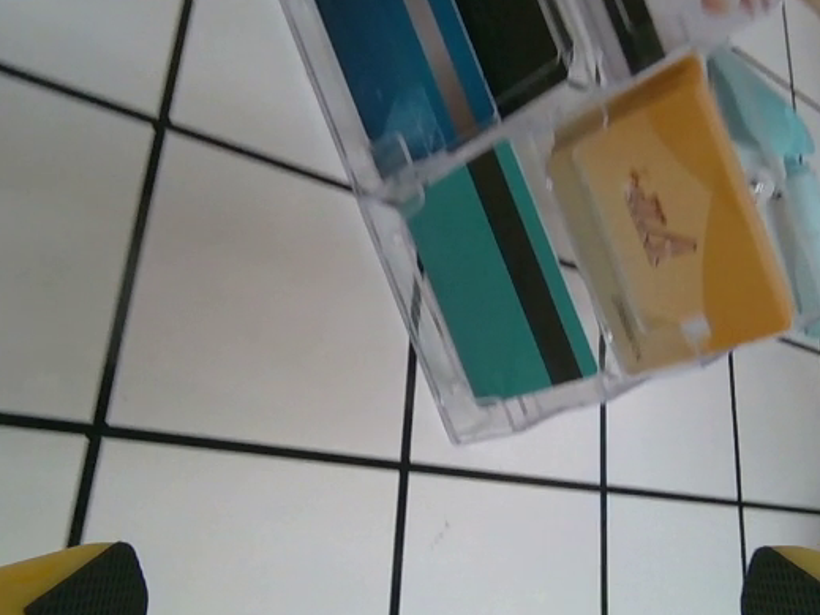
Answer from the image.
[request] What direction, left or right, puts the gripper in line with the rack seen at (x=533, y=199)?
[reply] right
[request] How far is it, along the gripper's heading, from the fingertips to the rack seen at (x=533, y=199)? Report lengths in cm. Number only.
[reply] 14.0
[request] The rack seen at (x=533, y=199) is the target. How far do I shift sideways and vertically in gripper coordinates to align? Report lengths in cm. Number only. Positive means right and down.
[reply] (3.1, -2.3)
